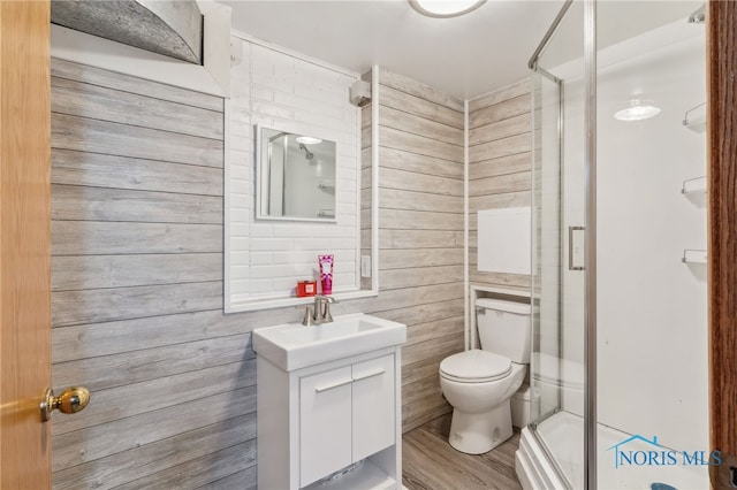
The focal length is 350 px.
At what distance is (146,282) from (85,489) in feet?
2.63

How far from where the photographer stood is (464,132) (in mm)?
2713

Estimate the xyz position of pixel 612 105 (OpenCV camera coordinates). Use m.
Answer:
(1.38, -0.79, 1.96)

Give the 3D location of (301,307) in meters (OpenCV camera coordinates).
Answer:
(-0.37, 0.34, 1.90)

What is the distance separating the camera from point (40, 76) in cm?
67

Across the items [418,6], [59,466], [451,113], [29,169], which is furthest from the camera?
[451,113]

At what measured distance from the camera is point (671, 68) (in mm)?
1759

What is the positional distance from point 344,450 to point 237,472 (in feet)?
1.80

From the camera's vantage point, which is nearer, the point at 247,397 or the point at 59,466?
the point at 59,466

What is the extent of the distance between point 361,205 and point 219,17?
4.01 ft

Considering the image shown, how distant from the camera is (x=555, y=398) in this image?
1.93m

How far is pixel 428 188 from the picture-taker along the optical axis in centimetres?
247

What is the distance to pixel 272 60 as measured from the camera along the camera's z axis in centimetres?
194

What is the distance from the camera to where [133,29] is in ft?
4.24

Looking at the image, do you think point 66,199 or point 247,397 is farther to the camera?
point 247,397

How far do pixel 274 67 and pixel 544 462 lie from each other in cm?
248

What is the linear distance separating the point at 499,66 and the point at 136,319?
241cm

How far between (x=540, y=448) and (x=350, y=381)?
1055 mm

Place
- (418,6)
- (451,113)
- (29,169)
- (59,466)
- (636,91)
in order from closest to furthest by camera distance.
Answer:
(29,169) → (59,466) → (418,6) → (636,91) → (451,113)

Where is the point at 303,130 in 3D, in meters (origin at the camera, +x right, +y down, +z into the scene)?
(-0.39, -0.68, 2.06)

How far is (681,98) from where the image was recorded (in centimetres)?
172

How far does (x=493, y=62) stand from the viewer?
84.4 inches

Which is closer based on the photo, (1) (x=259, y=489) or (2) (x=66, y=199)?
(2) (x=66, y=199)
